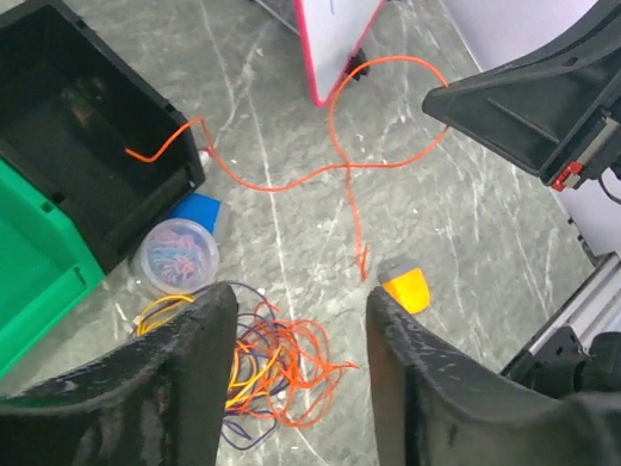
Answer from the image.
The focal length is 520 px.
Prompt: depth of the surface at (x=420, y=198)
In centimeters, please. Just the number.
Response: 61.4

Prompt: What depth would a depth sensor at the camera report for the surface at (x=186, y=175) (centimeters)? Just the number.
Response: 43.9

Prompt: Let me know the depth of the surface at (x=33, y=259). In centimeters, please. Just the number.
Response: 39.9

Prompt: the depth at the surface at (x=137, y=268) (centimeters)? Just the number.
Response: 40.3

